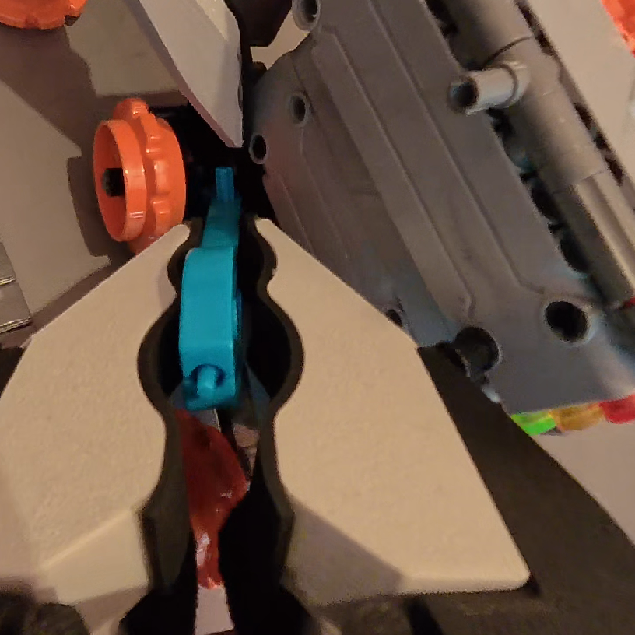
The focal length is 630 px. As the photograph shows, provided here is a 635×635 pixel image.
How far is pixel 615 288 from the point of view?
0.086 meters

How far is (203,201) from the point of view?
0.156m

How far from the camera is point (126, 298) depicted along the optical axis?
100 mm

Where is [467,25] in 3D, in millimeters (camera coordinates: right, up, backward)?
(20, 41, -89)

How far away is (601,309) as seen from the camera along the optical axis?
89mm

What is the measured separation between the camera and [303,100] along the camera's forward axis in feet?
0.407

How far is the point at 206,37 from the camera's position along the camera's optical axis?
12.7 cm

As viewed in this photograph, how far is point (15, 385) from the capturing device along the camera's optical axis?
0.267 ft

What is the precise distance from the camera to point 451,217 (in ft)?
0.327

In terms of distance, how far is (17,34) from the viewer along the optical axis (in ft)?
0.568
